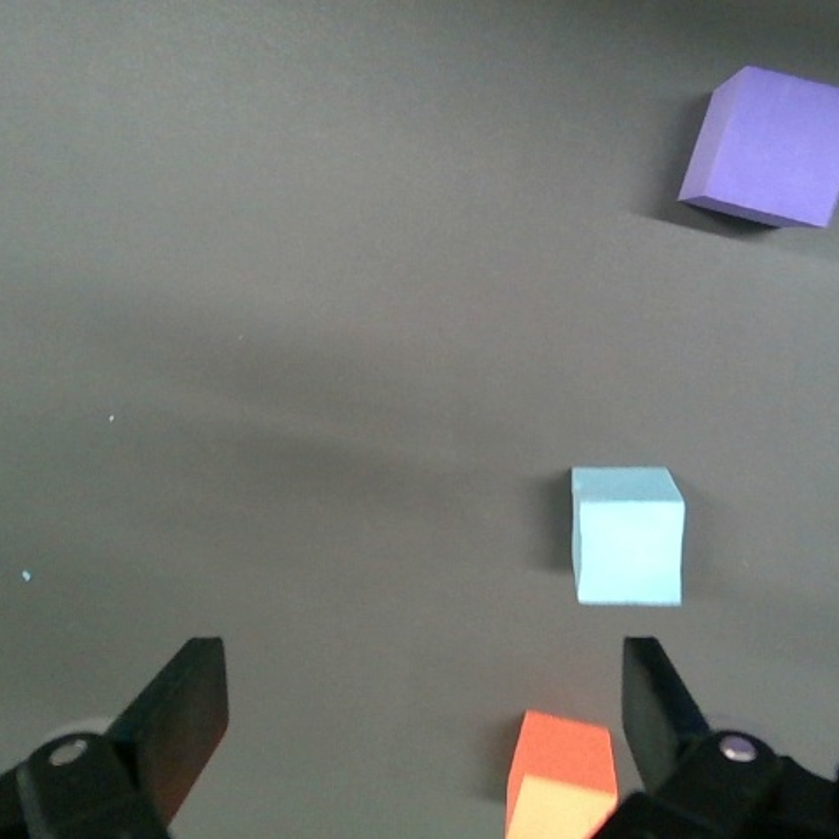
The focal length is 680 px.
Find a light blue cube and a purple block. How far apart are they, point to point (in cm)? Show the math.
Light blue cube: pixel (628, 528), depth ≈ 37.6 cm
Purple block: pixel (778, 135), depth ≈ 31.7 cm
Gap across the image ≈ 20.3 cm
Depth gap = 37.6 - 31.7 = 5.9 cm
Distance = √(gap across the image² + depth gap²) = √(20.3² + 5.9²) = 21.1 cm
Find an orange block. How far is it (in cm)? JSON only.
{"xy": [561, 794], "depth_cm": 42.5}
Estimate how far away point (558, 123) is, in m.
0.38
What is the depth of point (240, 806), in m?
0.54
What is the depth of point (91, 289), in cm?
43.9
